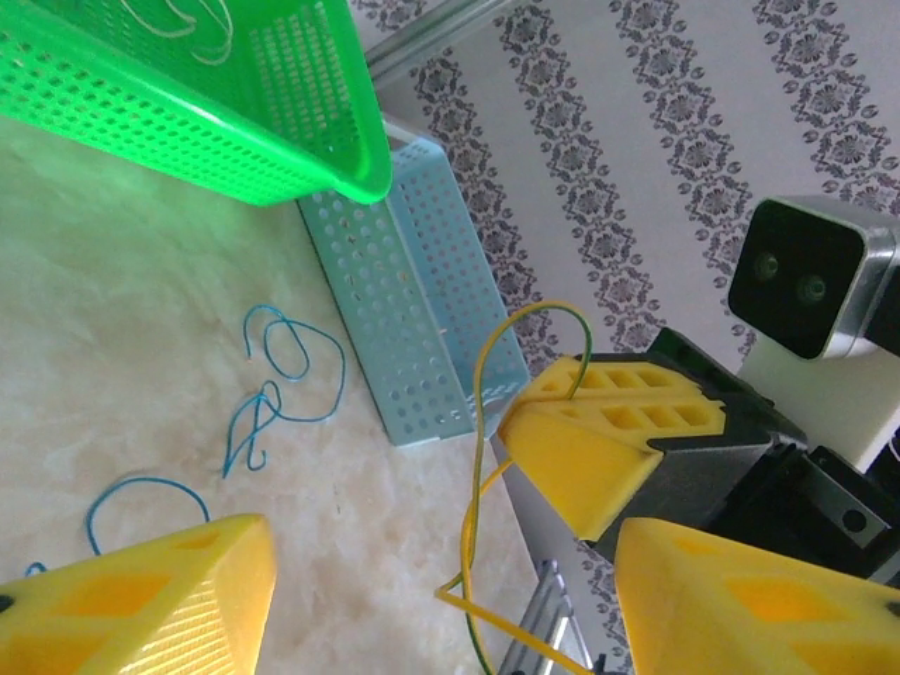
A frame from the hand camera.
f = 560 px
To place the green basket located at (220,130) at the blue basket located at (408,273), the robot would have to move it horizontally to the right in the image.
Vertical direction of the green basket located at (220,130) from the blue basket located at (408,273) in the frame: up
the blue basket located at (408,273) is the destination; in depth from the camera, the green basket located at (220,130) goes farther
